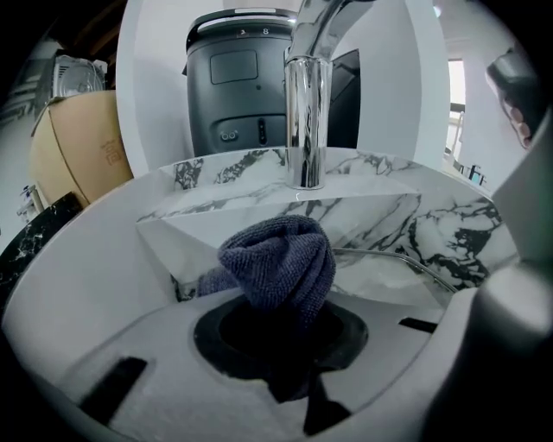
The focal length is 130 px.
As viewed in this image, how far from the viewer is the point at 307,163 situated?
4.88 inches

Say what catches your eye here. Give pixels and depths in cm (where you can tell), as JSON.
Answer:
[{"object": "dark blue-grey cloth", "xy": [281, 268], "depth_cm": 6.8}, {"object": "cardboard box", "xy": [79, 148]}, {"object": "chrome faucet spout", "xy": [307, 122], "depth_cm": 10.1}, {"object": "black appliance", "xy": [238, 87]}]

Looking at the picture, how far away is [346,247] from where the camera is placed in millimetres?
164

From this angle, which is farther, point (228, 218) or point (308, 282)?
point (228, 218)

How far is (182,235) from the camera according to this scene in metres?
0.12

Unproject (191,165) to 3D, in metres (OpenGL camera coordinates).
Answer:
(-0.115, 0.074, -0.151)

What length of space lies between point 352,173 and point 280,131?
0.35 metres

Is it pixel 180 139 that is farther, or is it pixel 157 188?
pixel 180 139

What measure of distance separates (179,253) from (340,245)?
7.80 inches

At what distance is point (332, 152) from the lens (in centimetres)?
17.2

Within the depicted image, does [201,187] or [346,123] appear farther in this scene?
[346,123]

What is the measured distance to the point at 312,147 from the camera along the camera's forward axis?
117 millimetres

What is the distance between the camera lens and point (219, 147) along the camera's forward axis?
0.41 m

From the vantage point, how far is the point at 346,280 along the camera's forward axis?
0.566ft

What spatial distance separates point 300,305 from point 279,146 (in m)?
0.49

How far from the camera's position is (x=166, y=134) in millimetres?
396

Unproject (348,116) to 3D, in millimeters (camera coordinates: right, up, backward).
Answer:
(347, 494, -484)

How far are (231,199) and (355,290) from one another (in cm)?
20.3
